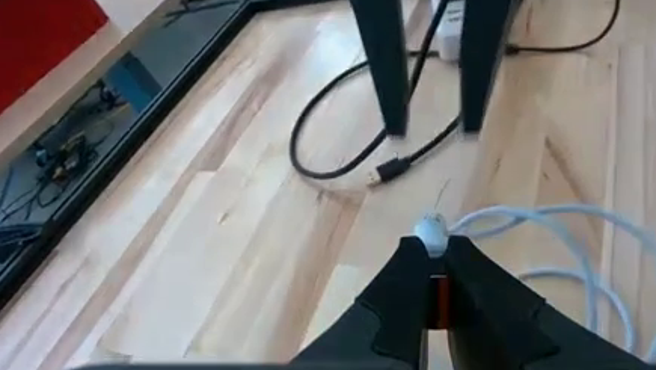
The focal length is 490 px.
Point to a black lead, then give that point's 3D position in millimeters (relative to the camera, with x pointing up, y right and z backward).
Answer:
(364,156), at (26, 34, -444)

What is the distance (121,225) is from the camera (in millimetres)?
530

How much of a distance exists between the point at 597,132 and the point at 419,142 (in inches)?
5.81

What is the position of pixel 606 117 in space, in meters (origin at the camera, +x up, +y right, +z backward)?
(0.054, 0.222, -0.363)

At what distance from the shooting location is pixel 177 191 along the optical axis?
533mm

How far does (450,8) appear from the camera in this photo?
0.485 m

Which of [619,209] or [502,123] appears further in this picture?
[502,123]

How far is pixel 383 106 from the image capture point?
0.107 meters

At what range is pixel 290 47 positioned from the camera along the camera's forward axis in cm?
66.1

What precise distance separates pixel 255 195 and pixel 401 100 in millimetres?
378

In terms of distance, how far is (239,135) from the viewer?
559 mm

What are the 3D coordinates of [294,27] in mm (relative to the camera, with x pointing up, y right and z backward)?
(223, -45, -700)

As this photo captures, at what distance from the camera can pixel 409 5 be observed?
61.3cm

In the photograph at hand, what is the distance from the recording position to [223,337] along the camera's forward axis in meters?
0.374

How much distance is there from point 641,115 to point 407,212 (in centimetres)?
19.7

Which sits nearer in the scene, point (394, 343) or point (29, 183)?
point (394, 343)

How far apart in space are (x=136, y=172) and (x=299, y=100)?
20.6 centimetres

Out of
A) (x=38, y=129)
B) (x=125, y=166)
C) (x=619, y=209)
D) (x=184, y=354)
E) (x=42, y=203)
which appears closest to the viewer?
(x=619, y=209)
